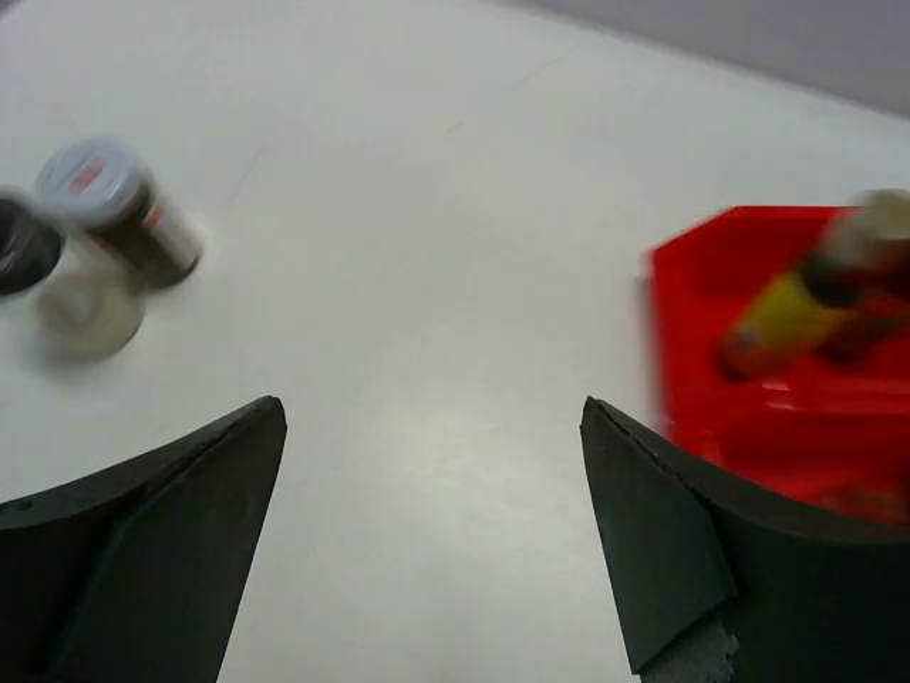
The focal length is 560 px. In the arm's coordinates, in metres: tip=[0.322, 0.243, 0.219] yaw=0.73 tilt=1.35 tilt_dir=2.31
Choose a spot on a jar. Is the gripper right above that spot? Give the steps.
Jar: pixel (107, 199)
Going straight down, the gripper lands at: (463, 531)
Error right in the picture ~ -0.212 m
Error up in the picture ~ 0.178 m
Picture right, in the arm's axes = (cos(yaw), sin(yaw)) = (cos(0.73), sin(0.73)) = (0.745, 0.667)
Picture up, in the arm's axes = (-sin(yaw), cos(yaw)) = (-0.667, 0.745)
Move = error right * picture right + error up * picture up = -0.212 * (0.745, 0.667) + 0.178 * (-0.667, 0.745) = (-0.277, -0.009) m
Target = tip + move = (0.322, 0.243) + (-0.277, -0.009) = (0.045, 0.234) m
Distance to move = sqrt((-0.277)**2 + (-0.009)**2) = 0.277 m
Lined up (within 0.02 m)? 0.277 >= 0.02, so no
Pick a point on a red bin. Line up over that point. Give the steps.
Red bin: pixel (711, 413)
Going straight down, the gripper lands at: (463, 531)
Error right in the picture ~ 0.141 m
Error up in the picture ~ 0.056 m
Picture right, in the arm's axes = (cos(yaw), sin(yaw)) = (cos(0.73), sin(0.73)) = (0.745, 0.667)
Picture up, in the arm's axes = (-sin(yaw), cos(yaw)) = (-0.667, 0.745)
Move = error right * picture right + error up * picture up = 0.141 * (0.745, 0.667) + 0.056 * (-0.667, 0.745) = (0.068, 0.136) m
Target = tip + move = (0.322, 0.243) + (0.068, 0.136) = (0.390, 0.379) m
Distance to move = sqrt(0.068**2 + 0.136**2) = 0.152 m
Lined up already (within 0.02 m)? 0.152 >= 0.02, so no
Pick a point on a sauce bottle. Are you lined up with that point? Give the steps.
Sauce bottle: pixel (796, 306)
Going straight down, the gripper lands at: (463, 531)
Error right in the picture ~ 0.183 m
Error up in the picture ~ 0.101 m
Picture right, in the arm's axes = (cos(yaw), sin(yaw)) = (cos(0.73), sin(0.73)) = (0.745, 0.667)
Picture up, in the arm's axes = (-sin(yaw), cos(yaw)) = (-0.667, 0.745)
Move = error right * picture right + error up * picture up = 0.183 * (0.745, 0.667) + 0.101 * (-0.667, 0.745) = (0.069, 0.197) m
Target = tip + move = (0.322, 0.243) + (0.069, 0.197) = (0.391, 0.440) m
Distance to move = sqrt(0.069**2 + 0.197**2) = 0.209 m
Lined up (within 0.02 m)? 0.209 >= 0.02, so no
